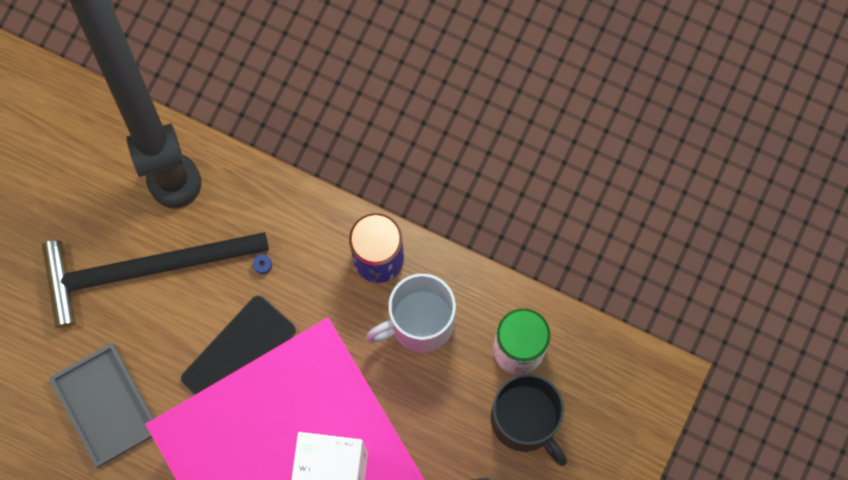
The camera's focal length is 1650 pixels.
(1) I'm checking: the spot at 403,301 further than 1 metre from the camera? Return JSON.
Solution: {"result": true}
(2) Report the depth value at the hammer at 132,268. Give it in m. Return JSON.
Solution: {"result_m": 2.12}
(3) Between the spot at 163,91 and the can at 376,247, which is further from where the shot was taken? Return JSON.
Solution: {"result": "spot at 163,91"}
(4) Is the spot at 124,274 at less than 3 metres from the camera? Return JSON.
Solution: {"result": true}
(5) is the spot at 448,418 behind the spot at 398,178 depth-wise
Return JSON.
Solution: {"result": false}
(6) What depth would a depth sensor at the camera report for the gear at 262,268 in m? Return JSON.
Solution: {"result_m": 2.13}
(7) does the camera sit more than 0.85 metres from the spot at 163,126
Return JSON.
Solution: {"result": true}
